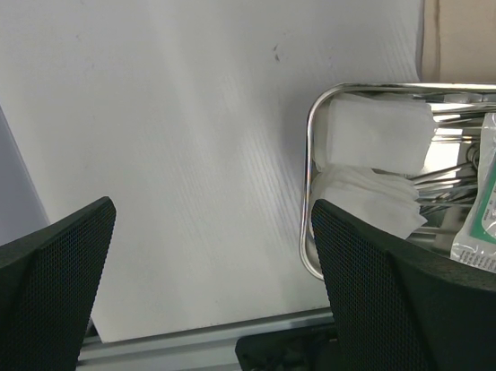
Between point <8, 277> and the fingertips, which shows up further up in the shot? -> The fingertips are further up in the shot.
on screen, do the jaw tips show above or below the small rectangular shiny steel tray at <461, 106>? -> In the 2D image, the jaw tips are below the small rectangular shiny steel tray at <461, 106>.
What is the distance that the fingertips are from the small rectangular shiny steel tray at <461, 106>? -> About 227 millimeters from the small rectangular shiny steel tray at <461, 106>.
